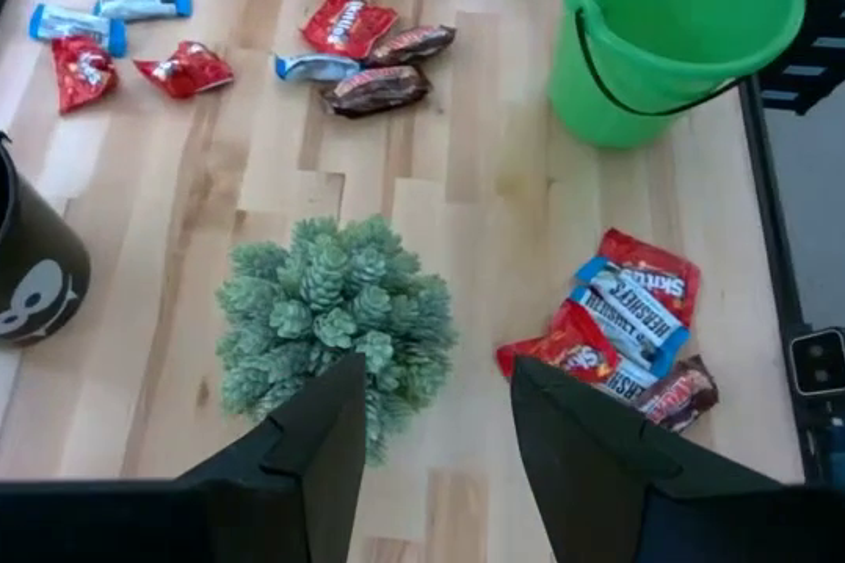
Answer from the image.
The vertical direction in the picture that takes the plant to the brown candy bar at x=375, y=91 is up.
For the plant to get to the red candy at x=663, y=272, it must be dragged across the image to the right.
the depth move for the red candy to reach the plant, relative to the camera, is closer
